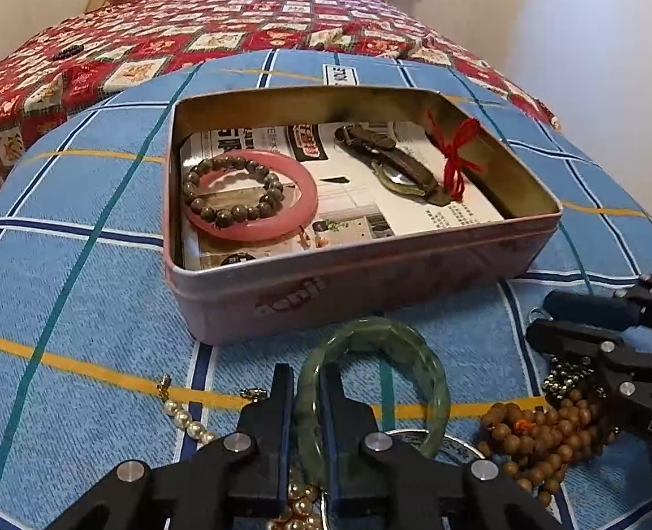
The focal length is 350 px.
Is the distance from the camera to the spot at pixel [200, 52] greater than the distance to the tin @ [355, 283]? Yes.
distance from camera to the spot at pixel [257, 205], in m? 0.180 m.
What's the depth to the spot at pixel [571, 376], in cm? 13.4 cm.
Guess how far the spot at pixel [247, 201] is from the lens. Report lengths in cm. 19.8 cm.
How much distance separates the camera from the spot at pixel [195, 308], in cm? 11.8 cm.
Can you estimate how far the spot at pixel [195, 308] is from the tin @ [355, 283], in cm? 6.2 cm.
